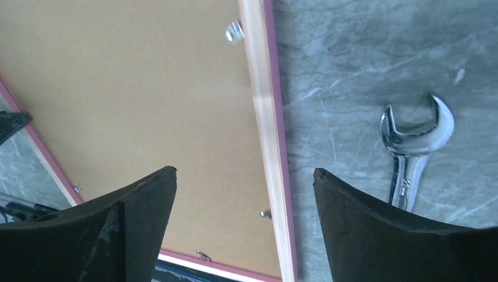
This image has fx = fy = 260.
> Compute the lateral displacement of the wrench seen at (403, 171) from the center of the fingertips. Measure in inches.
right: 4.6 inches
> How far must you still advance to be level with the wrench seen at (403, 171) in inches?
0.8 inches
